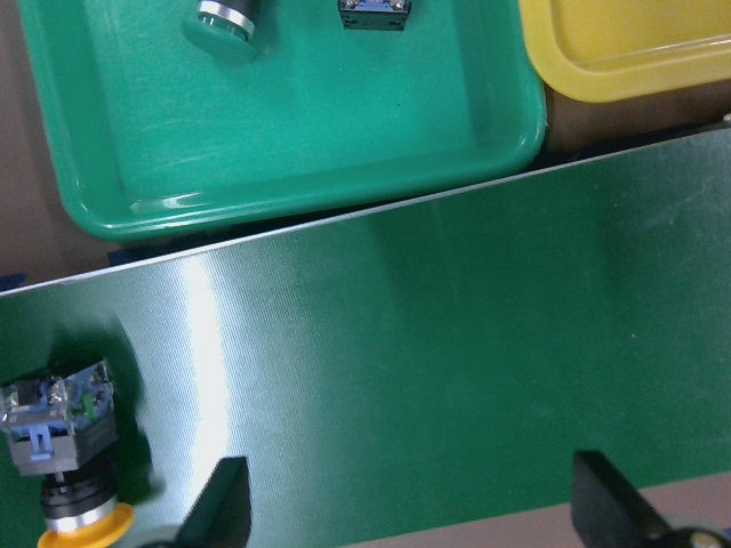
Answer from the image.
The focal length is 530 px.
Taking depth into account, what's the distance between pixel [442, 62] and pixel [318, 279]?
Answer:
Estimated: 13.9 cm.
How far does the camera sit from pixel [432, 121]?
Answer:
Approximately 28.7 cm.
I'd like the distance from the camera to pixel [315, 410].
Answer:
I'd estimate 24.2 cm.
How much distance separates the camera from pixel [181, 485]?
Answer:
Pixel [181, 485] sits about 24.9 cm away.
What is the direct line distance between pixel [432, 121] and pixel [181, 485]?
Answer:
Best guess: 22.3 cm.
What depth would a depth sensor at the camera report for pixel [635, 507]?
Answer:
11.4 cm.
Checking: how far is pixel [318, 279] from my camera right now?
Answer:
Around 23.4 cm.
